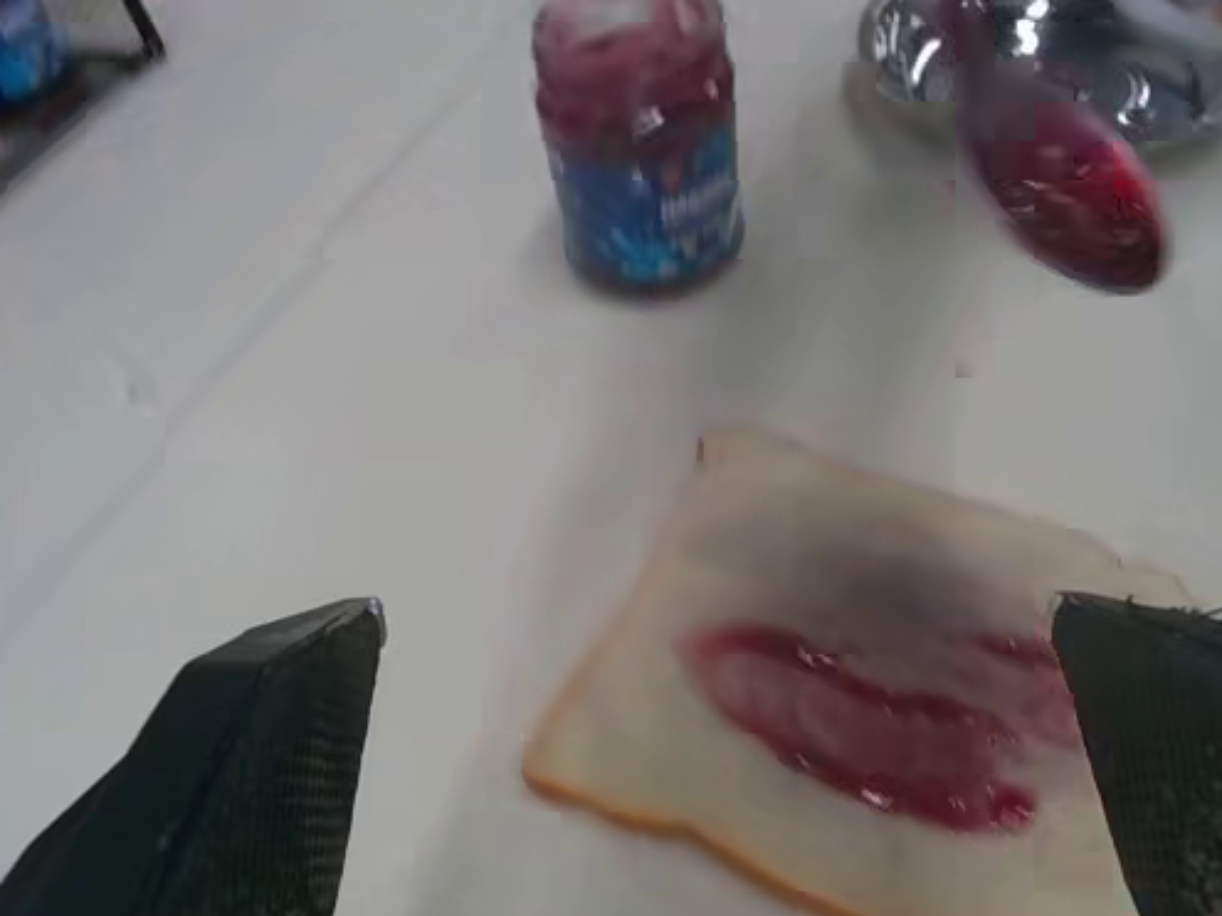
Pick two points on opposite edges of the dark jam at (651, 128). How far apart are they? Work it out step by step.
Actual size ≈ 5.4 cm
Edges: (543, 135), (733, 123)
Size in pixels = √((733 − 543)² + (135 − 123)²) = 190 px
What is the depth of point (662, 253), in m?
0.295
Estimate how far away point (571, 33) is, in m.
0.256
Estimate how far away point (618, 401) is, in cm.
28.3
